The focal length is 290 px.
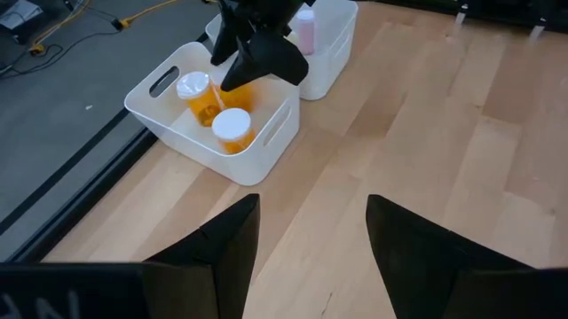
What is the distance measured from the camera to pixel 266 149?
32.9 centimetres

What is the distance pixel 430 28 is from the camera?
48.6 cm

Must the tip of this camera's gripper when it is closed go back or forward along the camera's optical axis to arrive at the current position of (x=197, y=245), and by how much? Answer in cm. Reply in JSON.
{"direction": "back", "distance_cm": 4.2}

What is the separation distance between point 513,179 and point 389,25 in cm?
32.9

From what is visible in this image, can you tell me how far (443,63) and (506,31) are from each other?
13.0 centimetres

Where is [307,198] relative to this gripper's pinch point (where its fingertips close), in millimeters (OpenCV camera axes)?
(15, 24, 233)

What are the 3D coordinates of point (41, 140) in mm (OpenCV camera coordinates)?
(-1560, -137, 1808)

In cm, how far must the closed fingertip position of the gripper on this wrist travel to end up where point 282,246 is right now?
21.8

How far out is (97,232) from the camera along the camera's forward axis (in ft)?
1.16

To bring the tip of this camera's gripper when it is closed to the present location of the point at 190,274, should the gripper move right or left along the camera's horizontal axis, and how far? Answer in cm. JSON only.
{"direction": "left", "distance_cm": 2.8}

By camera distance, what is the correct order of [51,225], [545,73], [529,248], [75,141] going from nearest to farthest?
[529,248] < [51,225] < [545,73] < [75,141]

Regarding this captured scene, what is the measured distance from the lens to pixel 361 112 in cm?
40.5

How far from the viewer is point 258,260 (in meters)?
0.31

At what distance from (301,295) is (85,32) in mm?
3128

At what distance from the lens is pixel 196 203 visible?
358 millimetres

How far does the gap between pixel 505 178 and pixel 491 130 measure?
0.07 m

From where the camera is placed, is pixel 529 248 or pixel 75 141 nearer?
pixel 529 248

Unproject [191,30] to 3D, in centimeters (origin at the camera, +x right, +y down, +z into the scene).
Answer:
(-76.1, -105.0, 227.8)

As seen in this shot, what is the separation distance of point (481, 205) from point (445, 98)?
0.16 m

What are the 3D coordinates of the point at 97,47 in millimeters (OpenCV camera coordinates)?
(-1559, -944, 2340)

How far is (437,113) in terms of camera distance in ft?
1.27

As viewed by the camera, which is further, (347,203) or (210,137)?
(210,137)

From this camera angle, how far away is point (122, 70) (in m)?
2.10

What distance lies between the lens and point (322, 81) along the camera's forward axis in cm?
39.9

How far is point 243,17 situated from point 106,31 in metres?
2.79

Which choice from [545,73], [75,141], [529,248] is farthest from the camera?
[75,141]
